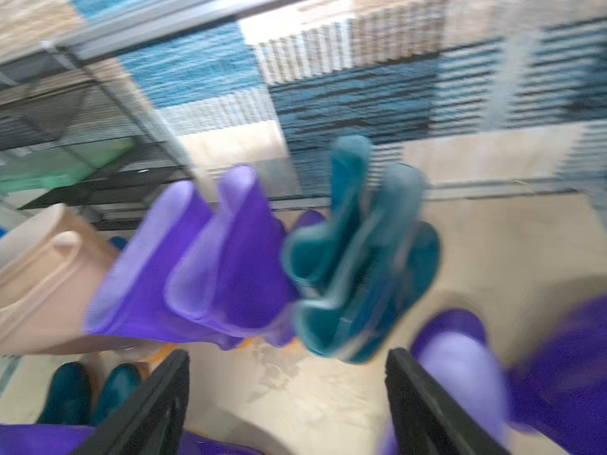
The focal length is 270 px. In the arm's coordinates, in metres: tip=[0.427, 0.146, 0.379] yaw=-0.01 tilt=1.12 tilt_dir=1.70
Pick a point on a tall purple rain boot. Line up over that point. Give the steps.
Tall purple rain boot: at (128, 311)
Going straight down, the gripper lands at: (360, 414)
Offset right in the picture ≈ -0.194 m
Offset up in the picture ≈ 0.068 m
Picture right, in the arm's axes = (cos(yaw), sin(yaw)) = (cos(-0.01), sin(-0.01)) = (1.000, -0.010)
Picture up, in the arm's axes = (-sin(yaw), cos(yaw)) = (0.010, 1.000)
Move = offset right × picture right + offset up × picture up = -0.194 × (1.000, -0.010) + 0.068 × (0.010, 1.000) = (-0.193, 0.070) m
Target = tip + move = (0.427, 0.146) + (-0.193, 0.070) = (0.234, 0.216) m
Distance to move = √((-0.193)² + 0.070²) = 0.205 m
Lined up before moving (within 0.02 m)? 0.205 ≥ 0.02, so no
